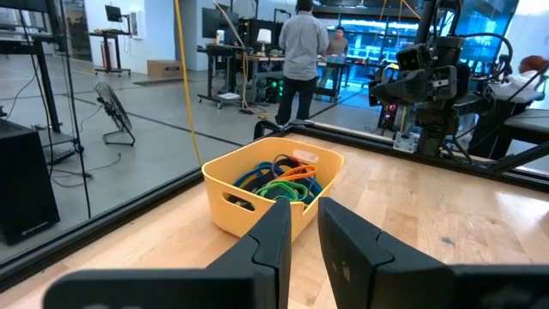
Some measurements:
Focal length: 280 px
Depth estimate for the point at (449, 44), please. It's roughly 54 cm from the lens.
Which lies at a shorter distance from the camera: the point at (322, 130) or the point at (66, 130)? The point at (322, 130) is in front.
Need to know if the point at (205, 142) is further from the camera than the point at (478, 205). Yes.
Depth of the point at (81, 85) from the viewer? Roughly 468 cm from the viewpoint.
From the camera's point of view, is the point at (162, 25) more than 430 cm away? Yes.
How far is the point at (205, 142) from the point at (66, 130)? The distance is about 141 cm.
